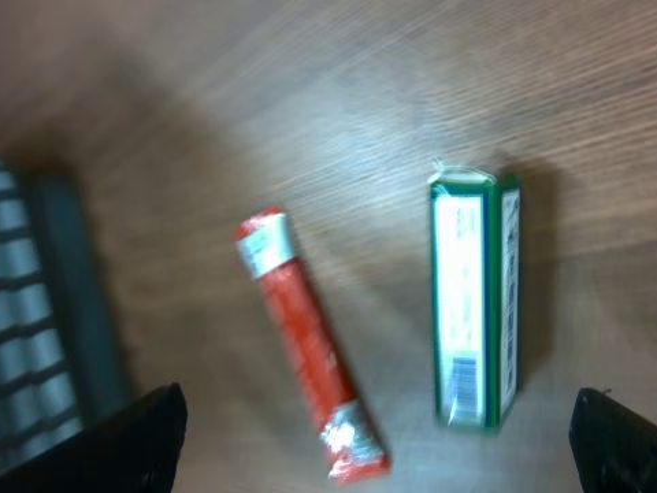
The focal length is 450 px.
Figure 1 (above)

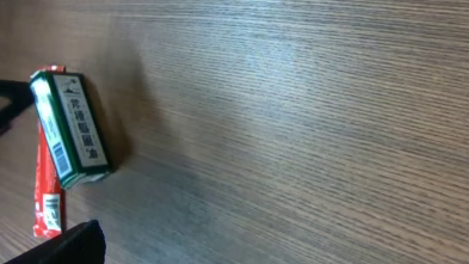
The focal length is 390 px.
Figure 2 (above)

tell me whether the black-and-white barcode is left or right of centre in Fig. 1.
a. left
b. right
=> b. right
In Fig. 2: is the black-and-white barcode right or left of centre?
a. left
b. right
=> a. left
